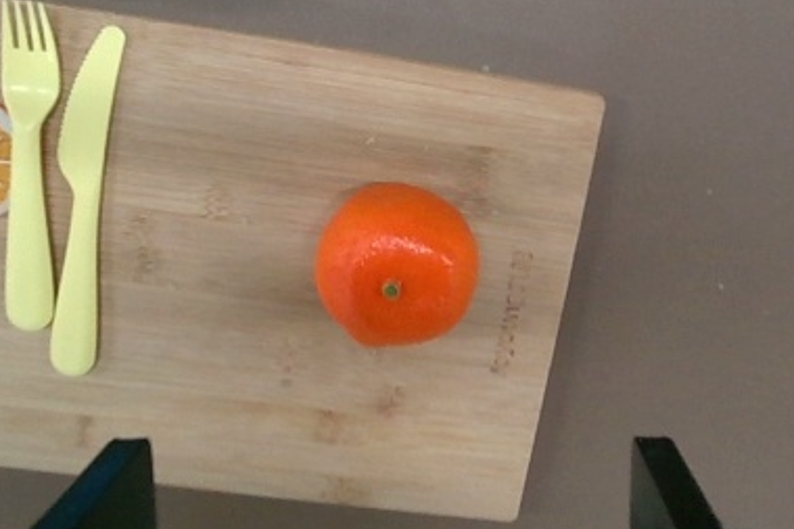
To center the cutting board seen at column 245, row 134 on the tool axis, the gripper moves 0.085 metres to the left and 0.049 metres up.
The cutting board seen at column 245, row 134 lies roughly 0.248 metres from the fingertips.
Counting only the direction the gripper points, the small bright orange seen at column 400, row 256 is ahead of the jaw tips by 0.182 metres.
